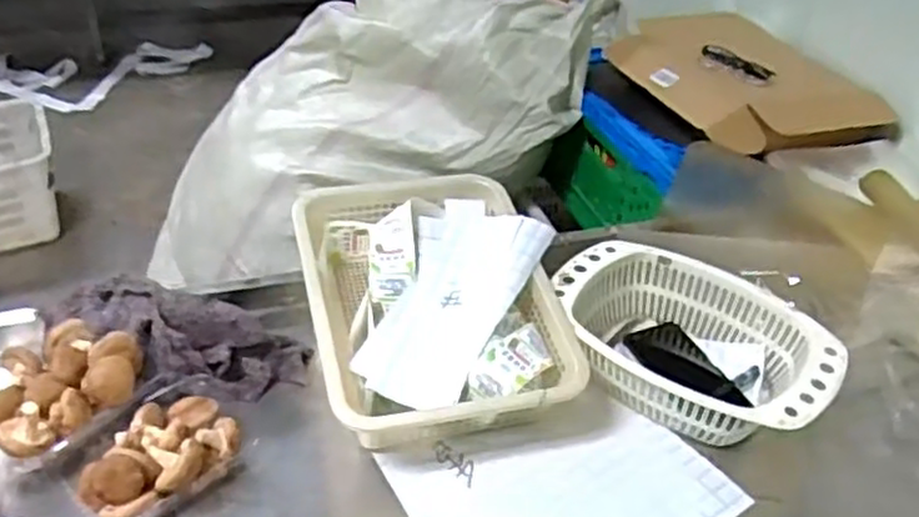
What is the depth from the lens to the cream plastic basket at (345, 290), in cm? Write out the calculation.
Opposite edges: (414, 180), (464, 434)
Physical size parallel to the image plane ≈ 29.5 cm
Size in pixels = √((464 − 414)² + (434 − 180)²) = 259 px
Focal length ≈ 820 px
Depth = focal length × physical size / size in pixels = 820 × 29.5 / 259 = 93.4 cm
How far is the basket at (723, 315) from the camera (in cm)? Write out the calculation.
Opposite edges: (551, 276), (822, 412)
Physical size parallel to the image plane ≈ 34.6 cm
Size in pixels = √((822 − 551)² + (412 − 276)²) = 303 px
Depth = focal length × physical size / size in pixels = 820 × 34.6 / 303 = 93.6 cm
